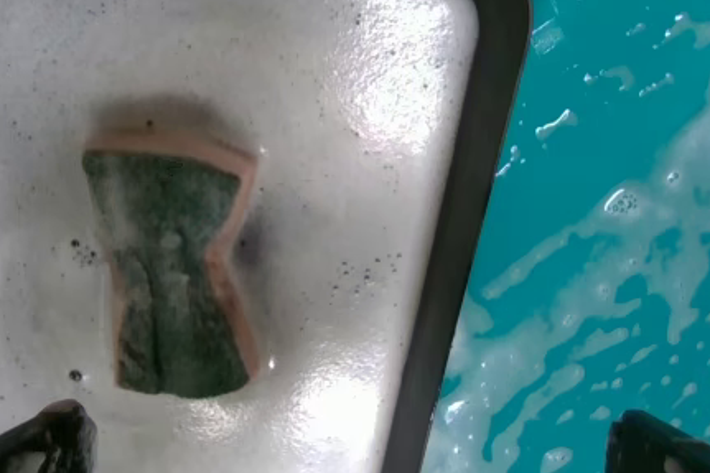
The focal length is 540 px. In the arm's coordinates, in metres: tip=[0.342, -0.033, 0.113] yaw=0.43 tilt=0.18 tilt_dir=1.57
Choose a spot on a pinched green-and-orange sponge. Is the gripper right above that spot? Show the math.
Pinched green-and-orange sponge: pixel (173, 267)
Where the gripper would land: (327, 249)
Error right in the picture ≈ -0.051 m
Error up in the picture ≈ 0.001 m
Picture right, in the arm's axes = (cos(yaw), sin(yaw)) = (cos(0.43), sin(0.43)) = (0.909, 0.417)
Picture up, in the arm's axes = (-sin(yaw), cos(yaw)) = (-0.417, 0.909)
Move = error right × picture right + error up × picture up = -0.051 × (0.909, 0.417) + 0.001 × (-0.417, 0.909) = (-0.047, -0.020) m
New position = tip + move = (0.342, -0.033) + (-0.047, -0.020) = (0.295, -0.053) m
Distance to move = √((-0.047)² + (-0.020)²) = 0.051 m
Lined up (within 0.02 m)? 0.051 ≥ 0.02, so no
